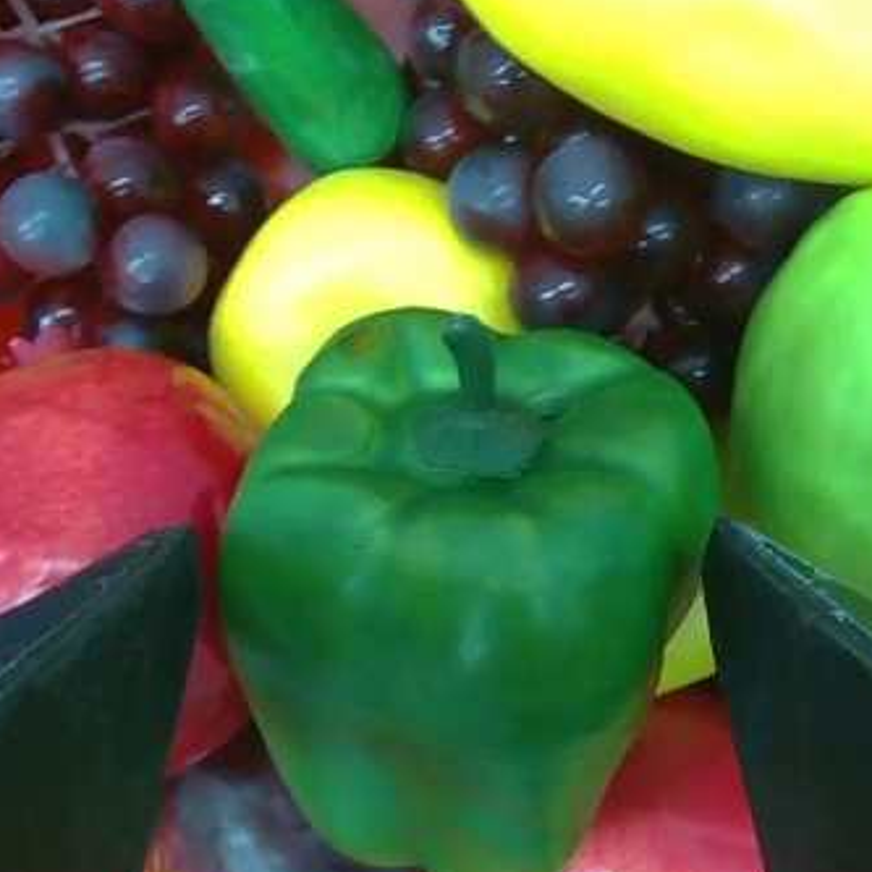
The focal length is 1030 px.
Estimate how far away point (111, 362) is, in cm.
17.5
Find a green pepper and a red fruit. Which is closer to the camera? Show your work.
Green pepper: pixel (470, 525), depth ≈ 12.8 cm
Red fruit: pixel (74, 454), depth ≈ 15.9 cm
Compare the depths: 12.8 < 15.9
Closer to the camera: green pepper
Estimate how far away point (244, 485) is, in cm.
14.4
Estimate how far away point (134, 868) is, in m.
0.121
